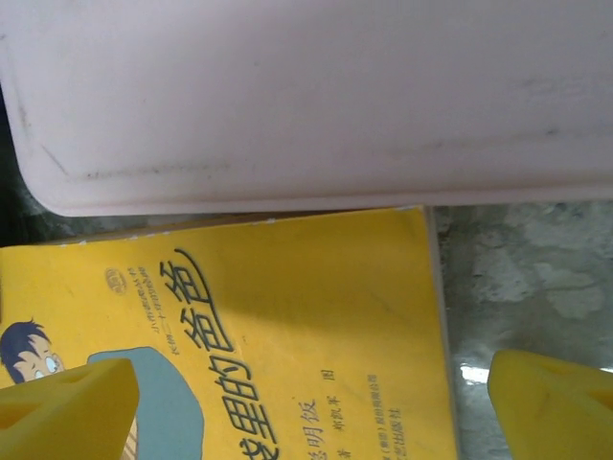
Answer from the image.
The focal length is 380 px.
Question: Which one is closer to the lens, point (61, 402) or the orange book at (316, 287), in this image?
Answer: Point (61, 402)

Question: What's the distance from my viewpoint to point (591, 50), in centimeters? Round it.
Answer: 8cm

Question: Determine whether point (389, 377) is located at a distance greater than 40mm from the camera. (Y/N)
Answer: Y

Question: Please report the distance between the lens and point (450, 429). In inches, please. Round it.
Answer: 3in

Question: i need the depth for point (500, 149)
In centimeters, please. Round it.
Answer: 9cm

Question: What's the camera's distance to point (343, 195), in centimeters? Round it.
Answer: 10cm

